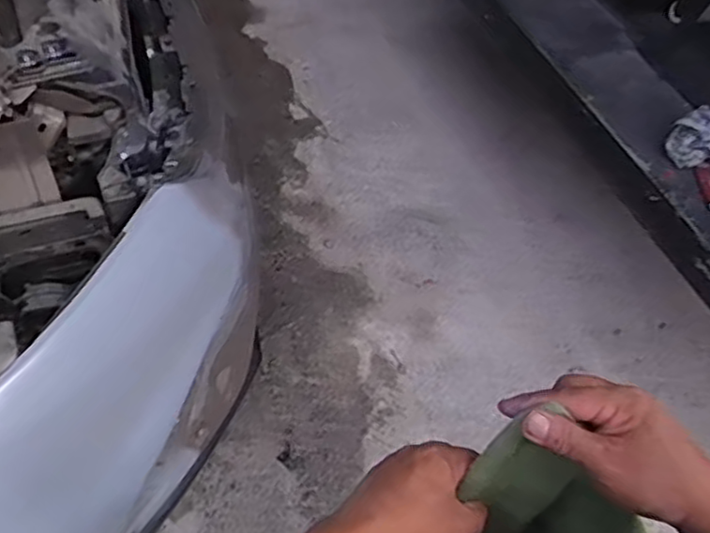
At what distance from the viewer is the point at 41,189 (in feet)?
2.846

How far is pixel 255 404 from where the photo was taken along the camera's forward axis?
4.829ft

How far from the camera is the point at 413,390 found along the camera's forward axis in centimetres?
154.3

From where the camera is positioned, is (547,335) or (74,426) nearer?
(74,426)

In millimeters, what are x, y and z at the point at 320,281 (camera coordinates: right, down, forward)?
(-82, 34, 1643)

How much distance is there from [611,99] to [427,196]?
52.4cm

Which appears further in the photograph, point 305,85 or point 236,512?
point 305,85

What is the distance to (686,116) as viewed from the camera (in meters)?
1.385

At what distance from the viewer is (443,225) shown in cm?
177.7

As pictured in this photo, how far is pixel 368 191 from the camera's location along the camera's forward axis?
1.810 m

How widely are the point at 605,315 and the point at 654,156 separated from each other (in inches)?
17.50

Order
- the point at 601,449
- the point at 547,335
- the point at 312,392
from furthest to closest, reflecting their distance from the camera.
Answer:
the point at 547,335, the point at 312,392, the point at 601,449

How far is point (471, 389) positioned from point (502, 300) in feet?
0.820

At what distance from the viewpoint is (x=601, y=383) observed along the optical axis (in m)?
0.514

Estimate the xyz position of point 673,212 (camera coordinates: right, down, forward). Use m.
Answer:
(0.601, -0.102, 1.361)

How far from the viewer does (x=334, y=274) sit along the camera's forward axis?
165.9cm

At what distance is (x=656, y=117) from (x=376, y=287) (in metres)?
0.685

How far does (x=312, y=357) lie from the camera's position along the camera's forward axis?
5.071ft

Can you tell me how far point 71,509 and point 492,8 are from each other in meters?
1.339

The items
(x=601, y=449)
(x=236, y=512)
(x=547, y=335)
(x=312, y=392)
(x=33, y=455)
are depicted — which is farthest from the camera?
(x=547, y=335)

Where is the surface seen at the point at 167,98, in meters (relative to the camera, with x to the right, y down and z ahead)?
(-0.272, -0.243, 1.006)

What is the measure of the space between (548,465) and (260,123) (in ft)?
4.785

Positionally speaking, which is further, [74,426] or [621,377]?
[621,377]
